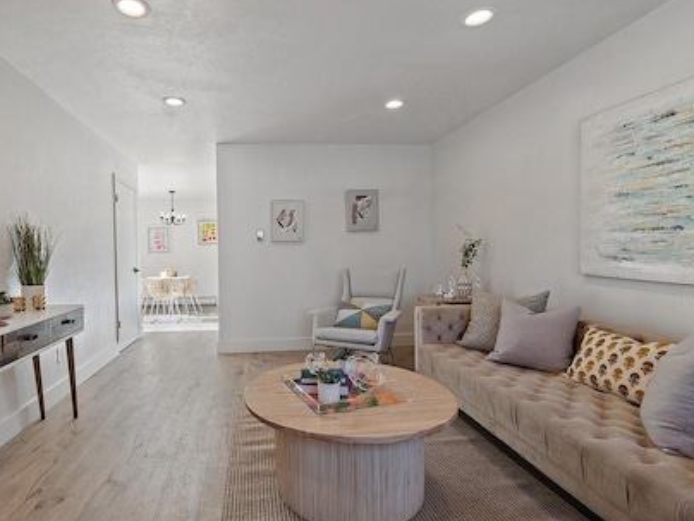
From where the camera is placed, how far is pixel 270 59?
2797 millimetres

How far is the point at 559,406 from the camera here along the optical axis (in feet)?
7.45

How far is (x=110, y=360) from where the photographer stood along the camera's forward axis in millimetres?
4417

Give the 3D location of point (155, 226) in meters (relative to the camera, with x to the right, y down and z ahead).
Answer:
(-4.50, -0.80, 9.30)

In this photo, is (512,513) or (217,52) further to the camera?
(217,52)

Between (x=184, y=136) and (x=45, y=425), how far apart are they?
313 cm

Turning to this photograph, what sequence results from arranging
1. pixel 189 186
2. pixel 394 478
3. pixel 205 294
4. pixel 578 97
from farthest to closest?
pixel 205 294
pixel 189 186
pixel 578 97
pixel 394 478

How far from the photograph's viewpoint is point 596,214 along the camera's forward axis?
2990 mm

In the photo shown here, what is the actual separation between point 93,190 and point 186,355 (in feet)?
7.06

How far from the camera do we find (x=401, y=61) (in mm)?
3021

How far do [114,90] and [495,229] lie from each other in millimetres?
3514

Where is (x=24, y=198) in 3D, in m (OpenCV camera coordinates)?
(-2.32, -0.44, 2.74)

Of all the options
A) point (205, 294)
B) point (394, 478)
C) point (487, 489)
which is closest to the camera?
point (394, 478)

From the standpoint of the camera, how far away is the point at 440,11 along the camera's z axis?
2.39 meters

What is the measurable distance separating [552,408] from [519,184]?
7.04ft

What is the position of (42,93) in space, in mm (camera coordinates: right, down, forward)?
(-2388, -1300, 2988)

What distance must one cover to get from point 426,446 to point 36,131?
11.7 ft

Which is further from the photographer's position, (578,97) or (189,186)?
(189,186)

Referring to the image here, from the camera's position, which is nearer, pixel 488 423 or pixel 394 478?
pixel 394 478

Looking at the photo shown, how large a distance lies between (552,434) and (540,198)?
2.05 metres

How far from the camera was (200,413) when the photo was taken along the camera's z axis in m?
3.12

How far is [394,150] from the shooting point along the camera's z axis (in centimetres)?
549

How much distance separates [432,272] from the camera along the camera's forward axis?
5550 mm
